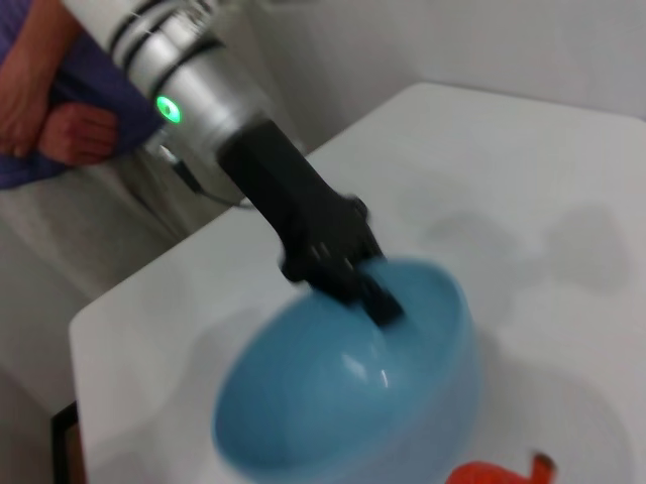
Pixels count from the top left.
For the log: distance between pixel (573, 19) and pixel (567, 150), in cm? It's about 12.0 cm.
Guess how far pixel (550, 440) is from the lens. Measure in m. 0.350 m from the camera.
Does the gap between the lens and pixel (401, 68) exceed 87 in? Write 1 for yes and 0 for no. 0
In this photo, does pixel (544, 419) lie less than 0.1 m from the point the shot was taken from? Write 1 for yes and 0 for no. 0
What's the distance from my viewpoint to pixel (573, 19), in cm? 56.9 cm or so.
